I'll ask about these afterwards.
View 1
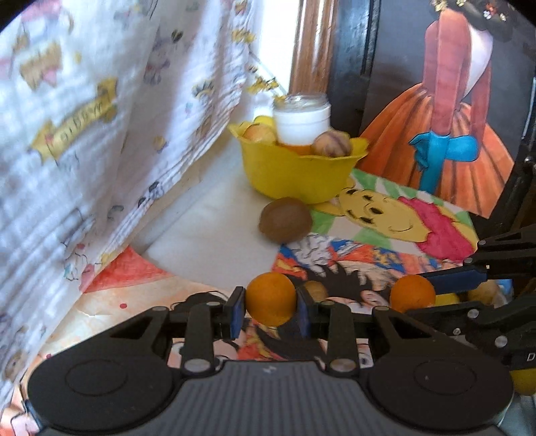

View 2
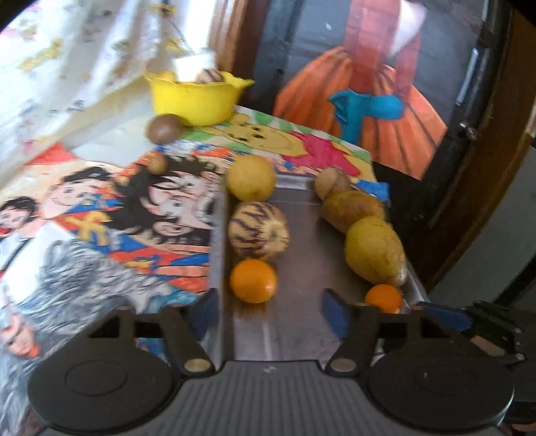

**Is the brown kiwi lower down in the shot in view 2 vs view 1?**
no

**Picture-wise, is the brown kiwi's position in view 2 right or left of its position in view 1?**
left

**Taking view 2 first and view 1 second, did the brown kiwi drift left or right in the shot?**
right

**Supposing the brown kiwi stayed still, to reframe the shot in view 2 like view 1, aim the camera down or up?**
up

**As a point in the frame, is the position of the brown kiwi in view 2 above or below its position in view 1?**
above

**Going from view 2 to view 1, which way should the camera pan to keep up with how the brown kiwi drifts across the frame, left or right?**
right

